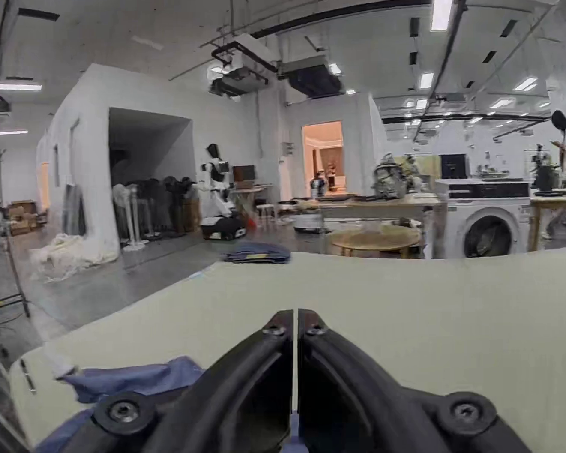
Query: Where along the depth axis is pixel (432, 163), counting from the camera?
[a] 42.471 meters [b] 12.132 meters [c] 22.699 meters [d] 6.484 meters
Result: d
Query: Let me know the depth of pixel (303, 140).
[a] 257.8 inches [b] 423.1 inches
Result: a
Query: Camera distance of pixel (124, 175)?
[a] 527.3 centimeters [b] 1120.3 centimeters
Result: a
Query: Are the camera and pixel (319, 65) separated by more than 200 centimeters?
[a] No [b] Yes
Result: b
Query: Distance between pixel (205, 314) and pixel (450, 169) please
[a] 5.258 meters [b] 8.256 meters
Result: b
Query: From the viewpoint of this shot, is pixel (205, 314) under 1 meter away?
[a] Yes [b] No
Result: a
